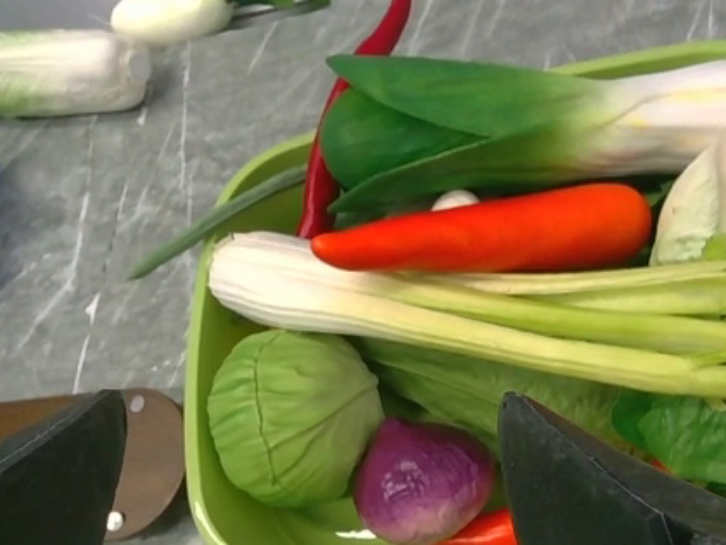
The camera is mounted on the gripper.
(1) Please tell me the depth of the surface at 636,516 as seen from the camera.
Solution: 0.08 metres
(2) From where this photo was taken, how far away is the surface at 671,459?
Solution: 0.30 metres
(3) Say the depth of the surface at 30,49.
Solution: 0.62 metres
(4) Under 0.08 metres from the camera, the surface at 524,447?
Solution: no
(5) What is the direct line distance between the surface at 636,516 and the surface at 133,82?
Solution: 0.61 metres
